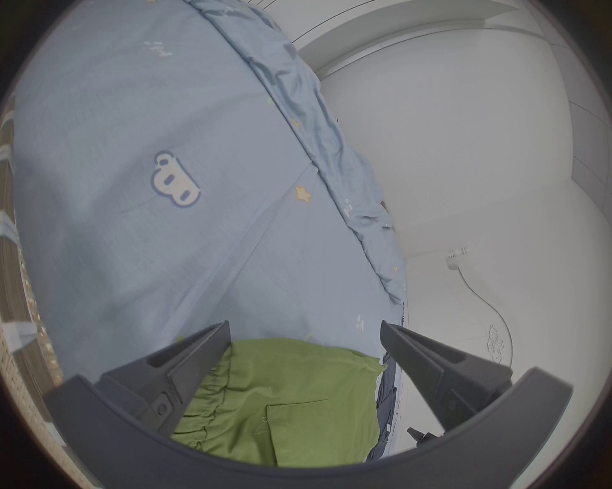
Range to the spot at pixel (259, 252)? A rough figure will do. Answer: That's 17 centimeters.
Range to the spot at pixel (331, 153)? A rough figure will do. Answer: That's 36 centimeters.
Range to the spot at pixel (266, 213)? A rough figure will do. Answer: That's 19 centimeters.
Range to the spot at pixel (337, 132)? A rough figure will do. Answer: That's 36 centimeters.
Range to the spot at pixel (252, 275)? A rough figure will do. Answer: That's 16 centimeters.
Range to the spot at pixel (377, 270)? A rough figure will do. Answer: That's 55 centimeters.
